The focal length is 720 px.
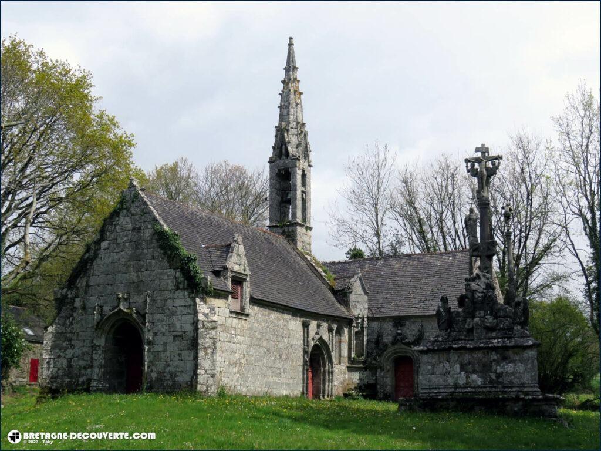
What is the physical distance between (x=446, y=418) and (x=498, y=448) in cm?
373

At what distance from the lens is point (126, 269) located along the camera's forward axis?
74.6 feet

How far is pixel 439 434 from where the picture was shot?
46.9 ft

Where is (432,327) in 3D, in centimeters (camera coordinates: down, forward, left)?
(411, 2909, -532)

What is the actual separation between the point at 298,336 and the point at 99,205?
399 inches

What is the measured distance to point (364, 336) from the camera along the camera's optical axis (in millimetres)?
29953

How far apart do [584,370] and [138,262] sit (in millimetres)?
21498

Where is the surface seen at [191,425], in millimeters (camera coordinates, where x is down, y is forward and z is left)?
(4239, 15289, 2322)

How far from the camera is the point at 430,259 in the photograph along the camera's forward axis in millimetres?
32719

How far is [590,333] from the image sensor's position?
3500 cm

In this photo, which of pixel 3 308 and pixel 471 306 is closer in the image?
pixel 471 306

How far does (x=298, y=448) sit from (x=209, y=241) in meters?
13.3

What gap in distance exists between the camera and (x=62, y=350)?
23.3 metres

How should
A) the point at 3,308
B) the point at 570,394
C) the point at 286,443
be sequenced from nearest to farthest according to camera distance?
1. the point at 286,443
2. the point at 3,308
3. the point at 570,394

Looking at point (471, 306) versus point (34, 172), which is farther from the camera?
point (34, 172)

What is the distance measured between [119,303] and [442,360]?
33.0 feet

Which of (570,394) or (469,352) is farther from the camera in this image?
(570,394)

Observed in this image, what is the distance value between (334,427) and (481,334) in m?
5.08

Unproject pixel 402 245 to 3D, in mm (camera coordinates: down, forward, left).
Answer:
(1234, 45219, -6389)

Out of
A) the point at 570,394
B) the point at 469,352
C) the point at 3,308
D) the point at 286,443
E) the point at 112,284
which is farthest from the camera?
the point at 570,394

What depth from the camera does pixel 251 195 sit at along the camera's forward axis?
47.9m

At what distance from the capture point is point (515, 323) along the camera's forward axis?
18.4m

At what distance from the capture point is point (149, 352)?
854 inches
